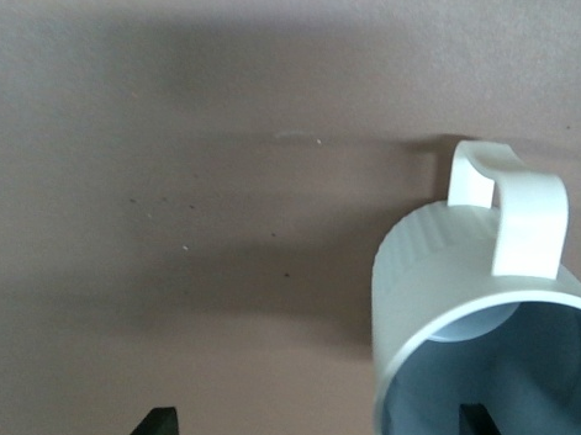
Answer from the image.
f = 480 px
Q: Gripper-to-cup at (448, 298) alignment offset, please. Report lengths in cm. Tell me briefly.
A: 3.8 cm right and 4.6 cm up in the gripper's frame.
